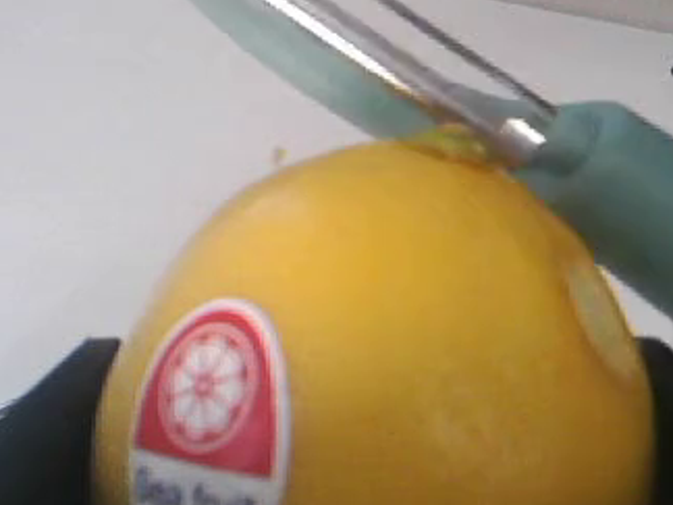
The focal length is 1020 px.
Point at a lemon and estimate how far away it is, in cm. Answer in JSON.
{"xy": [399, 489], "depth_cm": 8.2}
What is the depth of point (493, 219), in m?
0.10
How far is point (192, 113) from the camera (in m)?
0.48
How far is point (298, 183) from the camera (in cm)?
10.0
